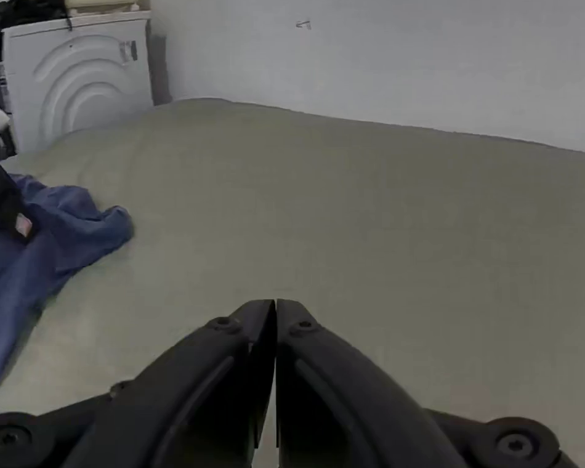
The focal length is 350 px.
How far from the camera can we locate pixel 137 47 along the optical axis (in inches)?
40.56

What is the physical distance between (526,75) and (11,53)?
1.372 metres

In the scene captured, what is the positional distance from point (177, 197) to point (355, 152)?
1.197ft

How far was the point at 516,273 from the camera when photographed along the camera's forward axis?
0.344 meters

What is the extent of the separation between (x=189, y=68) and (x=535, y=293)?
1.279m

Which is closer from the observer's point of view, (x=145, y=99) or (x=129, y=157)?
(x=129, y=157)

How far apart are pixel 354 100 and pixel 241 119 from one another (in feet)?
1.097

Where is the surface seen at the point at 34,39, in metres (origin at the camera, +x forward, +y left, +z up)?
(0.689, 0.733, 0.501)

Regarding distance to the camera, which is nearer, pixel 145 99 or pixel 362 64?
pixel 362 64

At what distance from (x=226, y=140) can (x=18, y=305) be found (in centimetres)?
57.1

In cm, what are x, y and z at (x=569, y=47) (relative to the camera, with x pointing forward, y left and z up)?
(59.8, -69.8, 40.1)

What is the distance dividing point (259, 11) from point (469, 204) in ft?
2.875

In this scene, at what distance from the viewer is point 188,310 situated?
1.051 ft

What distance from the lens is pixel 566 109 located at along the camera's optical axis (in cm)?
67.8

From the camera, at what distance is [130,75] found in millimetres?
1050

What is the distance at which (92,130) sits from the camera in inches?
33.12

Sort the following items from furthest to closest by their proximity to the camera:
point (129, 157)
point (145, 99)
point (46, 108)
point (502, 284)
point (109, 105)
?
1. point (145, 99)
2. point (109, 105)
3. point (46, 108)
4. point (129, 157)
5. point (502, 284)

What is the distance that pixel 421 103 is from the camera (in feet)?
2.821

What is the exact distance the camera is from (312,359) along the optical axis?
8.3 cm

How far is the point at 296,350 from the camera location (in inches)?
3.45

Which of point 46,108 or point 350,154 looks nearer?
point 350,154

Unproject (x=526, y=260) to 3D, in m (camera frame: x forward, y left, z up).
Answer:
(0.361, -0.276, -0.046)

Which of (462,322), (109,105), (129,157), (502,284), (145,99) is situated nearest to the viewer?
(462,322)
